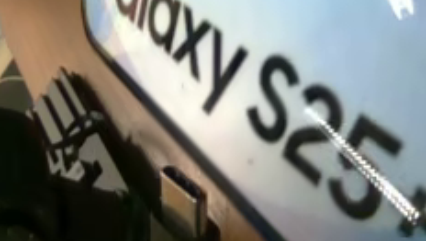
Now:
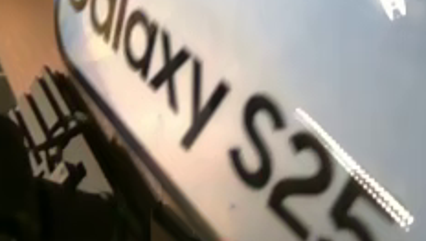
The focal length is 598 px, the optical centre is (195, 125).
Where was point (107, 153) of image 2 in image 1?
[122, 152]
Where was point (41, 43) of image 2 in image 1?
[57, 44]
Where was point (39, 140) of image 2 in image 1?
[55, 139]
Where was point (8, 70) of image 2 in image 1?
[24, 73]
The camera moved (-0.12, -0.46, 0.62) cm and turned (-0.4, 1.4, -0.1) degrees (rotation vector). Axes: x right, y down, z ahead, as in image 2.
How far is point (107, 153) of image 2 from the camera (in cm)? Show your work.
In image 1: (122, 152)
Lens distortion: small
Without the rotation = (122, 152) rotated by (0.4, -1.4, 0.1) degrees = (107, 148)
Shift in y = 148 - 153 = -5 px, too small to triangulate
Depth by eye ≈ 47.0 cm
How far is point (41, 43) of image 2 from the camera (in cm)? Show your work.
In image 1: (57, 44)
Lens distortion: small
Without the rotation = (57, 44) rotated by (0.4, -1.4, 0.1) degrees = (42, 39)
Shift in y = 39 - 43 = -4 px, too small to triangulate
Depth by eye ≈ 61.2 cm
